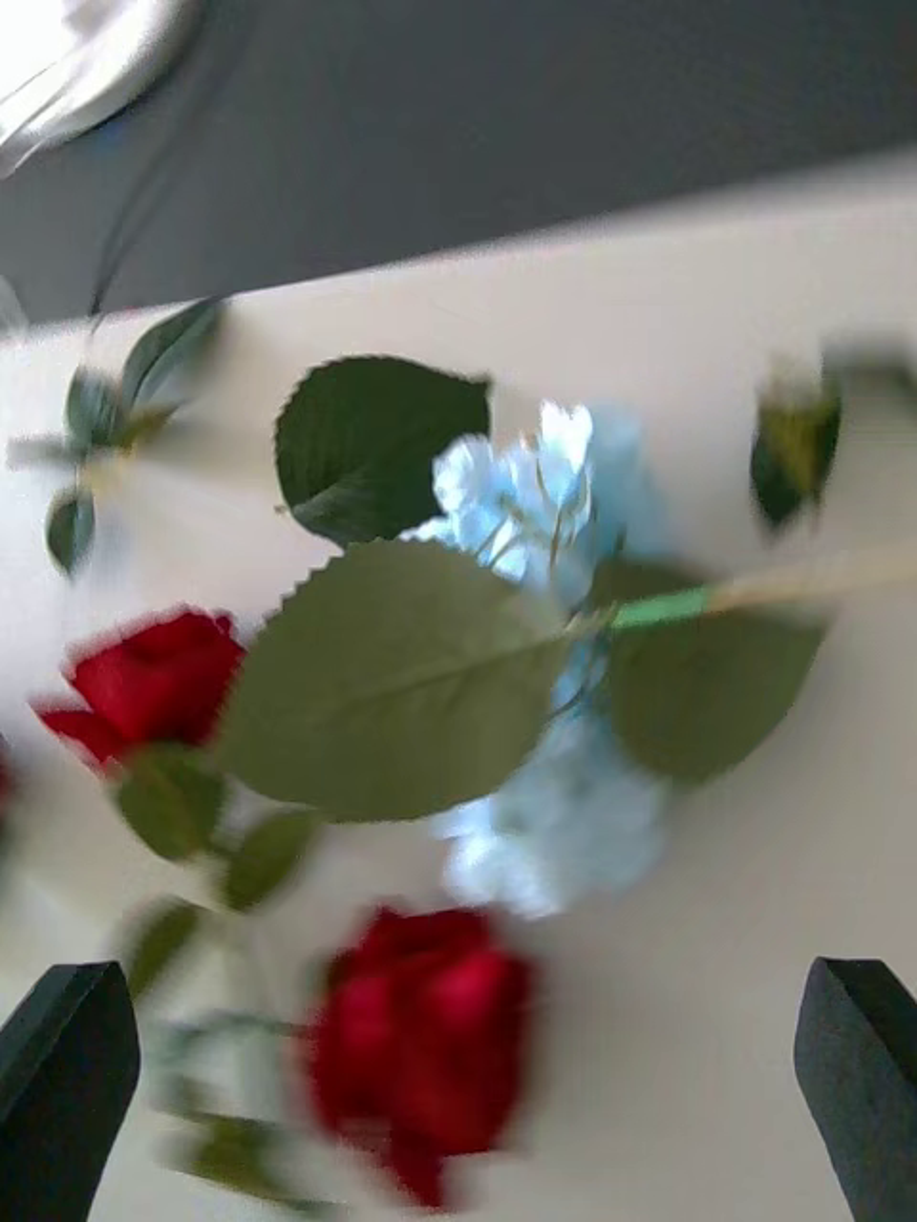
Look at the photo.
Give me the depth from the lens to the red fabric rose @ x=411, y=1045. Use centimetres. Close to 22.6 centimetres.
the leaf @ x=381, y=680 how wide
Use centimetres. Somewhere near 9.1 centimetres.
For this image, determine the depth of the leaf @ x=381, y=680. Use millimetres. Roughly 233 millimetres from the viewpoint.
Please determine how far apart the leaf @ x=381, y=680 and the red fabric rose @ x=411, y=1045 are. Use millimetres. Roughly 111 millimetres.
